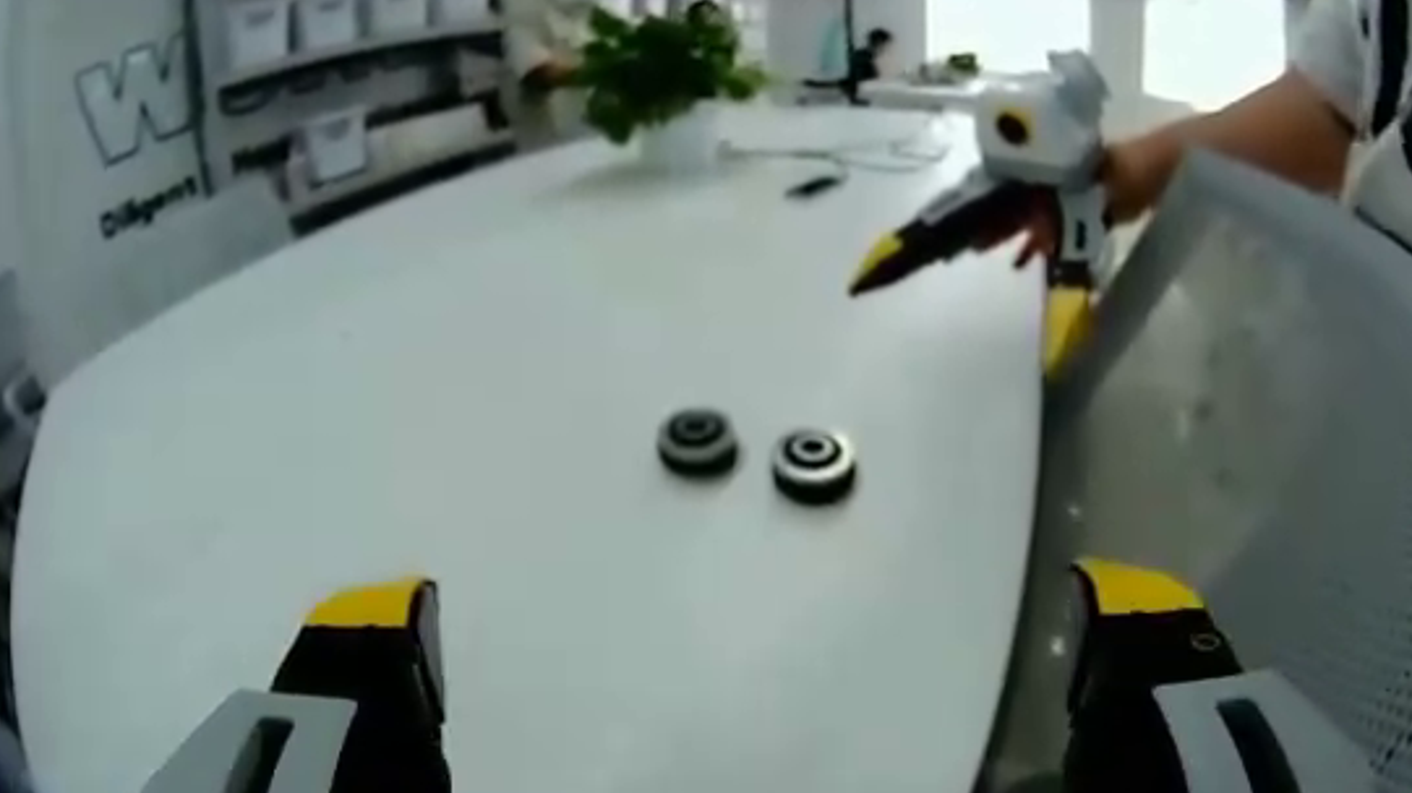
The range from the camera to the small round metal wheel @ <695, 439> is 28 cm.
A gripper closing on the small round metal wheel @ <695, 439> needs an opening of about 4 cm.
